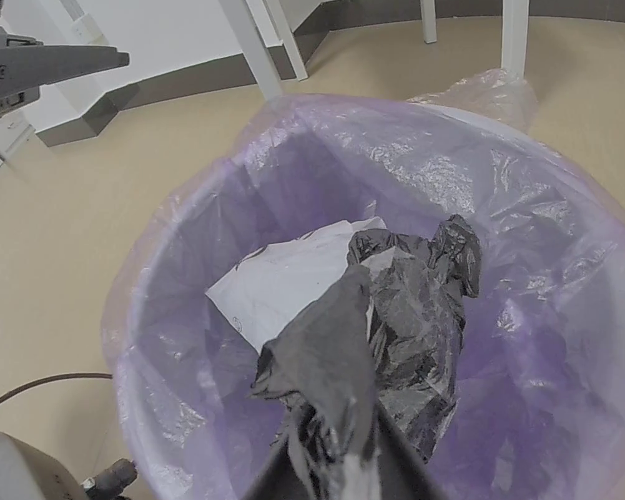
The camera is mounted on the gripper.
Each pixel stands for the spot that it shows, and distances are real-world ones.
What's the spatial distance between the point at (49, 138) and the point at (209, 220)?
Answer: 155.2 centimetres.
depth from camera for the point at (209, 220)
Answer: 19.1 centimetres.
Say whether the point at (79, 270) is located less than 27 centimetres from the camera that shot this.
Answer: No.
